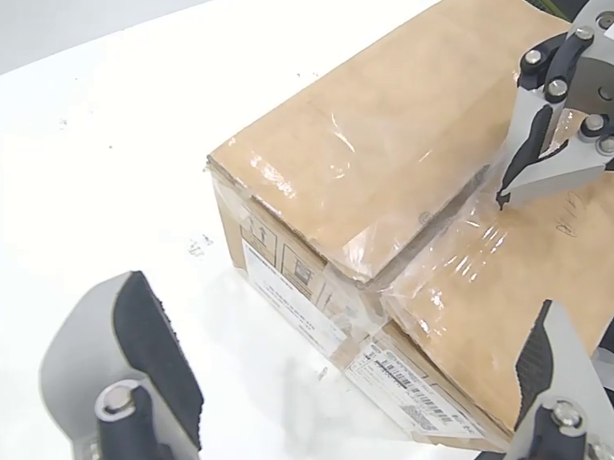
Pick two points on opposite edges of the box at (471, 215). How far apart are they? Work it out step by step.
Real span ≈ 23.9 cm
Edges: (329, 73), (597, 341)
Span in pixels = sqrt((597 - 329)^2 + (341 - 73)^2) = 379 px
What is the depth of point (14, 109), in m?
0.375
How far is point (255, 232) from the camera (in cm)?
24.3
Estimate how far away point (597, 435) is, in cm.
8.2
